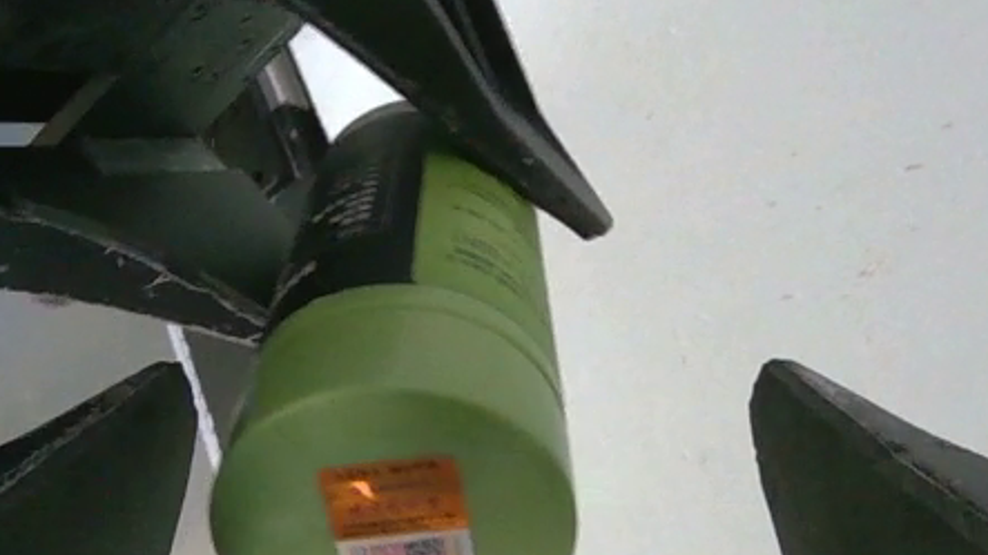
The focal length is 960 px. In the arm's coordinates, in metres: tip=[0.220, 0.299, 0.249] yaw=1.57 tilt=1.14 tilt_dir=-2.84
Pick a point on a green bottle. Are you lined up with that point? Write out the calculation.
Green bottle: pixel (393, 491)
Where the gripper would land if lowered vertically: (472, 377)
Error right in the image ≈ 0.003 m
Error up in the image ≈ -0.016 m
Image right, in the arm's axes = (cos(yaw), sin(yaw)) = (cos(1.57), sin(1.57)) = (0.001, 1.000)
Image up, in the arm's axes = (-sin(yaw), cos(yaw)) = (-1.000, 0.001)
Move = error right · image right + error up · image up = 0.003 · (0.001, 1.000) + (-0.016) · (-1.000, 0.001) = (0.016, 0.003) m
New position = tip + move = (0.220, 0.299) + (0.016, 0.003) = (0.236, 0.302) m
Distance to move = √(0.016² + 0.003²) = 0.016 m
Lined up (within 0.02 m)? 0.016 < 0.02, so yes
